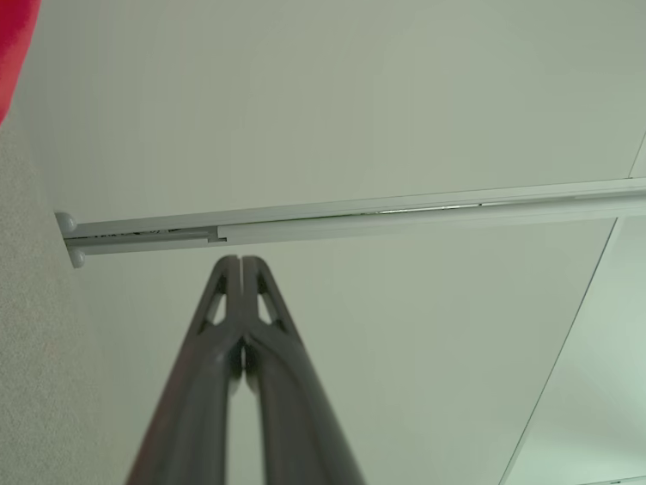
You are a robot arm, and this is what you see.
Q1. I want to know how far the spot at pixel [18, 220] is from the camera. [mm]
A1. That's 272 mm.

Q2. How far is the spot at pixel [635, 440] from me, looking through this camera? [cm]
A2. Estimated at 133.0 cm.

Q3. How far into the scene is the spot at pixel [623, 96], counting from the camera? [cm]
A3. 72.9 cm or so.

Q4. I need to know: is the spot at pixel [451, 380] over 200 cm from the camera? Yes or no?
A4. No.

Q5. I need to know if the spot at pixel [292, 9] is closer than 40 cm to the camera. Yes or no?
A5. No.

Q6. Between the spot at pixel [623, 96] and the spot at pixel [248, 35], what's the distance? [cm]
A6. I get 59.9 cm.

